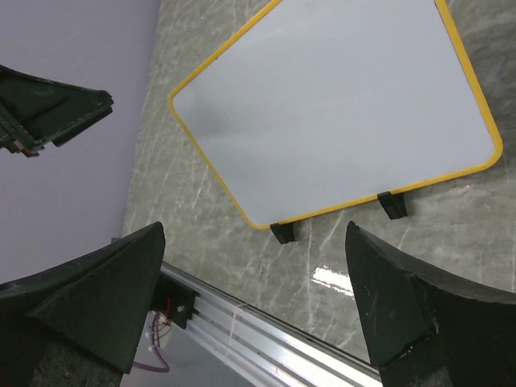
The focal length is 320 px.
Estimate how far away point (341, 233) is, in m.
0.373
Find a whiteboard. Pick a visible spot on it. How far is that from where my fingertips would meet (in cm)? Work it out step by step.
Where the fingertips would meet: at (253, 231), depth ≈ 14.9 cm
Whiteboard: at (334, 104), depth ≈ 29.4 cm
Forward = object depth - fingertip depth = 29.4 - 14.9 = 14.5 cm
Right of the fingertips ≈ 7.0 cm
Down from the fingertips ≈ -10.0 cm
Straight-line distance = √(forward² + right² + down²) = √(14.5² + 7.0² + (-10.0)²) = 19.0 cm
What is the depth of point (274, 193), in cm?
39.0
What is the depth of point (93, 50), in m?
0.757
